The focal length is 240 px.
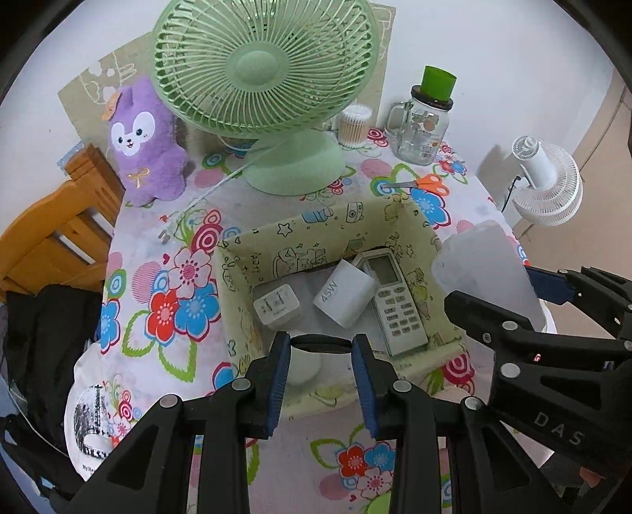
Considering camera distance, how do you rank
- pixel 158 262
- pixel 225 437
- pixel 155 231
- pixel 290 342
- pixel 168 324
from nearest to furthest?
pixel 225 437 < pixel 290 342 < pixel 168 324 < pixel 158 262 < pixel 155 231

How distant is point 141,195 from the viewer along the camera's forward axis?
12.42 inches

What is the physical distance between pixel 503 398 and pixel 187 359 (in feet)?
0.95

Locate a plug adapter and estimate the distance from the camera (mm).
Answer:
(277, 307), 220 mm

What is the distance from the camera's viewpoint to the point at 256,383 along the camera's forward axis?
0.257 ft

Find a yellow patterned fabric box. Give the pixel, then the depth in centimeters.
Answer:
(316, 233), 22.3 centimeters

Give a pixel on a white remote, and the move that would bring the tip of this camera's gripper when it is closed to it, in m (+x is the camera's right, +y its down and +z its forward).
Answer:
[395, 301], offset (0.083, -0.008, 0.119)

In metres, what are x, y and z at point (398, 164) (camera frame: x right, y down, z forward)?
(0.144, -0.200, 0.386)

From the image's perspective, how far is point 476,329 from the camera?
0.305 feet

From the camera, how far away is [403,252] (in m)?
0.25

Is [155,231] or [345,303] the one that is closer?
[345,303]

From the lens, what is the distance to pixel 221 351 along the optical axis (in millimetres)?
250

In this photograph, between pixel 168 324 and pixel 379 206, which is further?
pixel 168 324

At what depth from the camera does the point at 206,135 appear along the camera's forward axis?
365 millimetres

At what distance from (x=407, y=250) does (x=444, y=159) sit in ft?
1.02

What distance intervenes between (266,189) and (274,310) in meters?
0.21

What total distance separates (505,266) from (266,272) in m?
0.21

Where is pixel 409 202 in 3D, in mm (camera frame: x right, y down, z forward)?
(90, -72, 220)

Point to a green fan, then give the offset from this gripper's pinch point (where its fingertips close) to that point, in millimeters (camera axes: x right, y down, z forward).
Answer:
(269, 79), offset (-41, -199, 20)

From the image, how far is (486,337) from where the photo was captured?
0.09 meters

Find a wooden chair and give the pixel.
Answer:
(51, 233)

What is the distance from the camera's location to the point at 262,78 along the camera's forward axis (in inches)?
5.84
